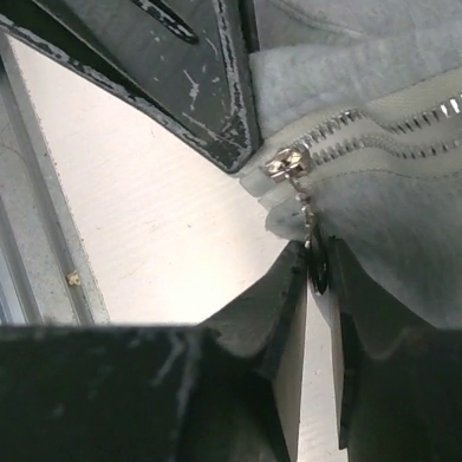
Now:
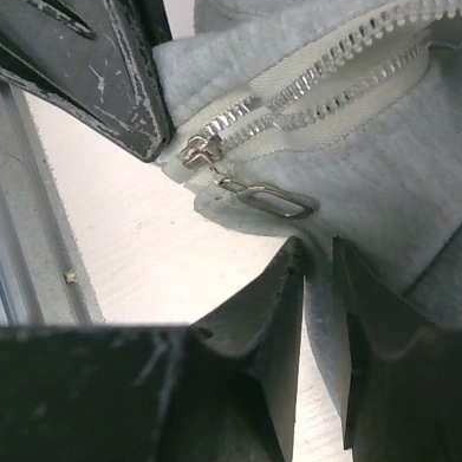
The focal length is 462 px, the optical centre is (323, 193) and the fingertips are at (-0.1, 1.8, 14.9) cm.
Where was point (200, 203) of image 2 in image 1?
[274, 219]
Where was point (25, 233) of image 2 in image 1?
[22, 231]
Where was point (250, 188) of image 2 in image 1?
[330, 205]
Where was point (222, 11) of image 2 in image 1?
[302, 18]
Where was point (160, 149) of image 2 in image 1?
[246, 161]
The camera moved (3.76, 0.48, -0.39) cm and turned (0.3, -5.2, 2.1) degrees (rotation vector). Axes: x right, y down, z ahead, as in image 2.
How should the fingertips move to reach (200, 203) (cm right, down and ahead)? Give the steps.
Match in image 1: (274, 219)
Lens distortion: small
Corrected for the turn = (274, 219) rotated by (-0.3, 5.2, -2.1) degrees = (317, 222)
Disparity in x = 317 - 200 = 117 px
Pixels from centre = 317 - 323 = -6 px
Depth = (focal length × move right - pixels from centre × move ahead) / disparity = (462 × 3.76 - (-6) × (-0.39)) / 117 = (1737.12 - 2.34) / 117 = 1734.78 / 117 = 14.8 cm
Right of the camera = (x - centre x) × depth / focal length = (200 - 323) × 14.8 / 462 = -3.9 cm
Down from the camera = (y - centre y) × depth / focal length = (203 - 193) × 14.8 / 462 = 0.3 cm
Offset = (right, down, depth) - fingertips = (-3.9, 0.3, 14.8) - (-0.1, 1.8, 14.9) = (-3.8, -1.5, -0.1) cm
Between the fingers? maybe
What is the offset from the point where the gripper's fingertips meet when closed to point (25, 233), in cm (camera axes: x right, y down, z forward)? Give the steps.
Match in image 1: (22, 231)
Lens distortion: small
Corrected for the turn = (22, 231) rotated by (-0.3, 5.2, -2.1) degrees = (80, 241)
Disparity in x = 80 - 25 = 55 px
Pixels from centre = 80 - 323 = -243 px
Depth = (focal length × move right - pixels from centre × move ahead) / disparity = (462 × 3.76 - (-243) × (-0.39)) / 55 = (1737.12 - 94.77) / 55 = 1642.35 / 55 = 29.9 cm
Right of the camera ≈ -19.5 cm
Down from the camera ≈ 2.6 cm
Offset = (right, down, depth) - fingertips = (-19.5, 2.6, 29.9) - (-0.1, 1.8, 14.9) = (-19.4, 0.8, 15.0) cm
Between the fingers? no
